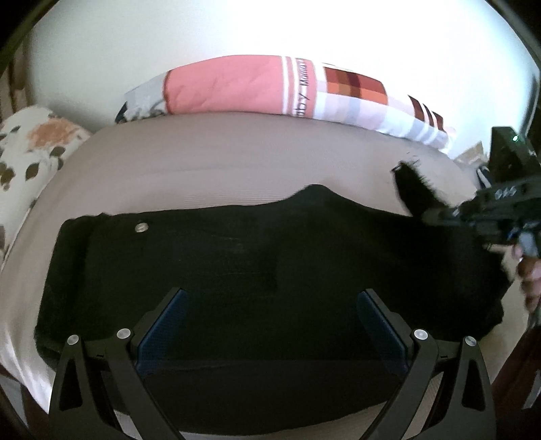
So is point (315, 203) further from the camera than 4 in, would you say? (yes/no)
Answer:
yes
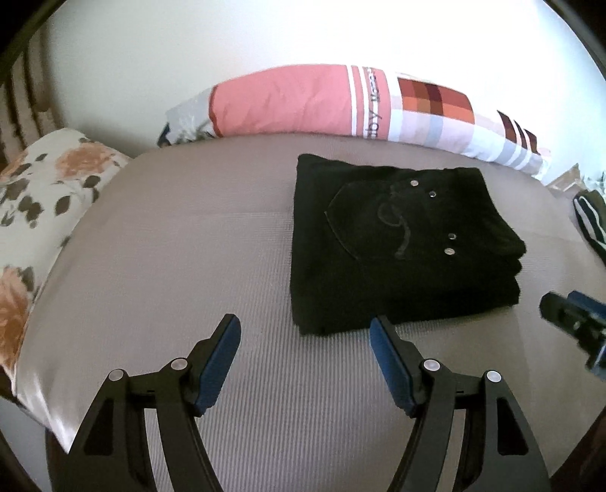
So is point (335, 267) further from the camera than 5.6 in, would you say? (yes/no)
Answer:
yes
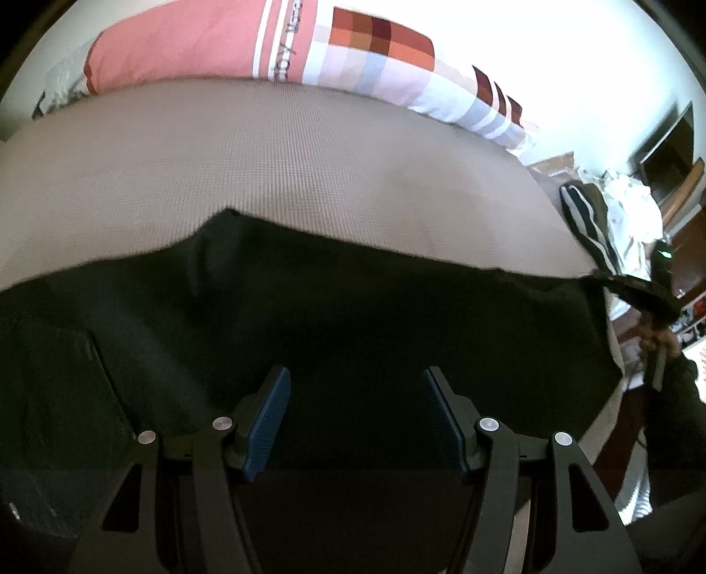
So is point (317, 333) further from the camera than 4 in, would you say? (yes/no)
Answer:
yes
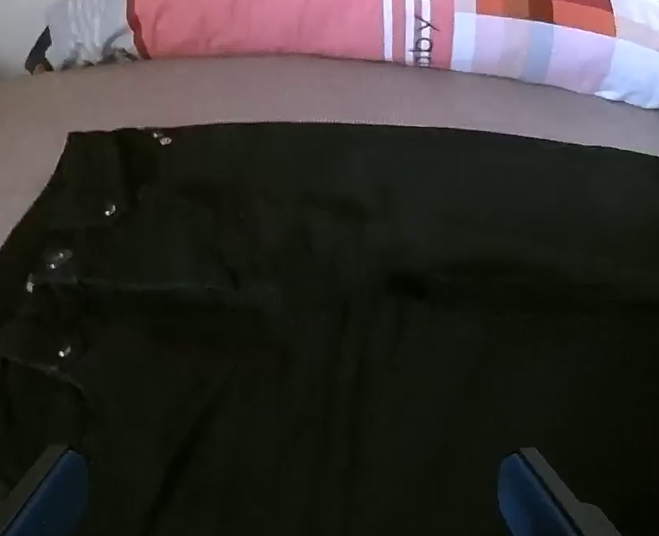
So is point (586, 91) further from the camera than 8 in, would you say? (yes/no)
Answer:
yes
